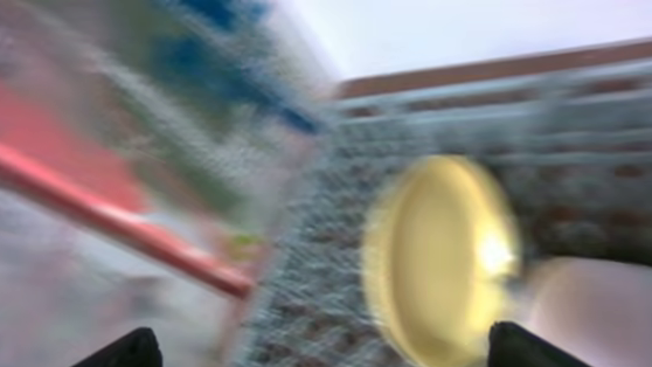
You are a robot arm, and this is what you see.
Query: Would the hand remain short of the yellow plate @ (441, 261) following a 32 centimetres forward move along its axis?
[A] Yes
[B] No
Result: B
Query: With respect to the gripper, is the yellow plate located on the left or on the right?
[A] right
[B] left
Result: A
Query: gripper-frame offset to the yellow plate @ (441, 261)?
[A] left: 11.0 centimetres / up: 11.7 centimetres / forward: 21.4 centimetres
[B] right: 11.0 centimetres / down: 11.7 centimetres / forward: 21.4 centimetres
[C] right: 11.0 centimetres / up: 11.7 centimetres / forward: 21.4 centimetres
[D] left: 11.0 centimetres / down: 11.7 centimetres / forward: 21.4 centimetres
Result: B
